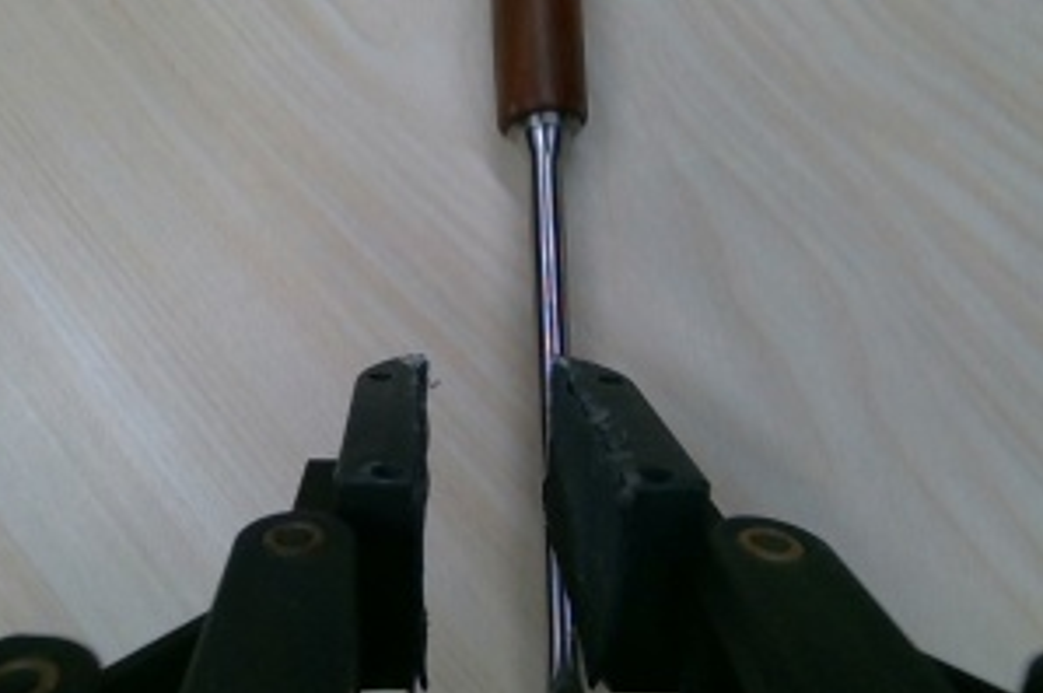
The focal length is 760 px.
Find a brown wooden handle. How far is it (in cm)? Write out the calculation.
Pixel: (540, 85)
Endpoints: (496, 36), (584, 32)
Apparent span = sqrt((584 - 496)**2 + (36 - 32)**2) = 88 px
True span ~ 1.7 cm
Depth = focal length * true span / apparent span = 760 * 1.7 / 88 = 14.7 cm
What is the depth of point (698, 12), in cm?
15.6
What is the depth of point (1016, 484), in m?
0.142
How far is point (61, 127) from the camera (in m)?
0.165
